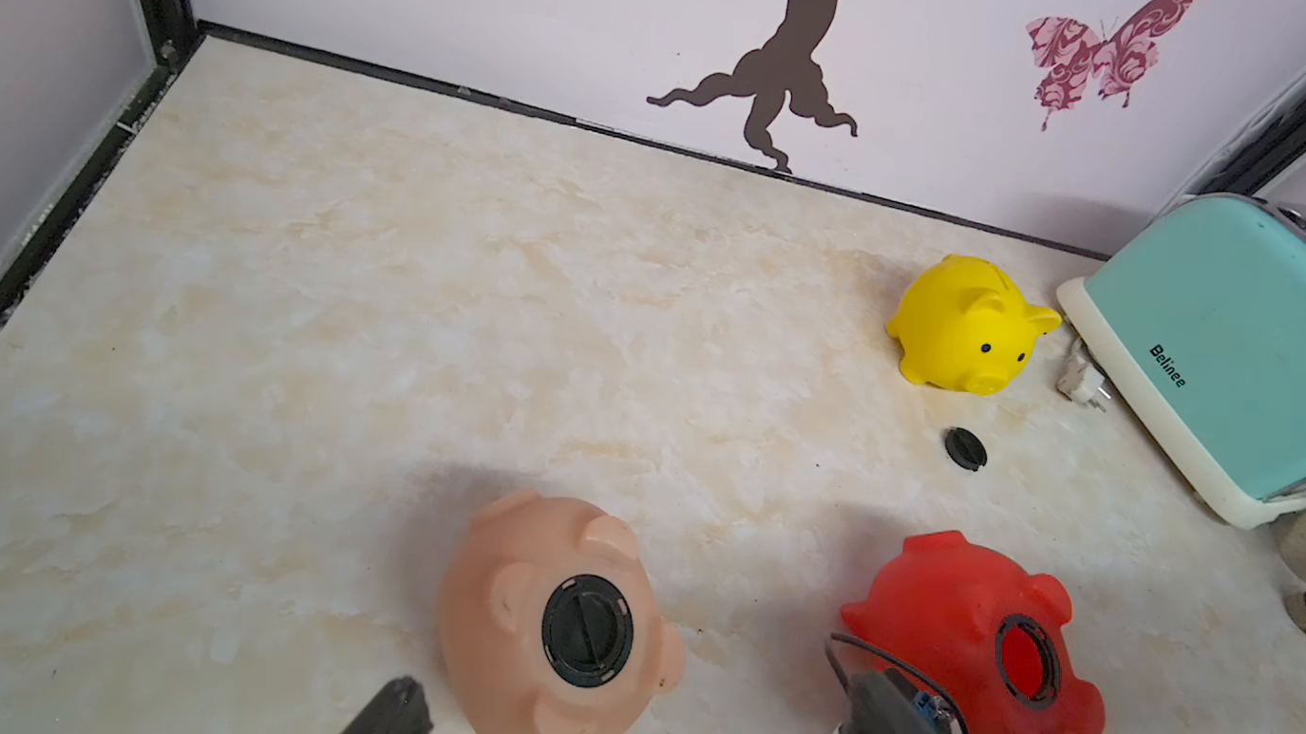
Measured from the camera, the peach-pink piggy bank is 265 mm away.
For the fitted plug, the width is 43 mm.
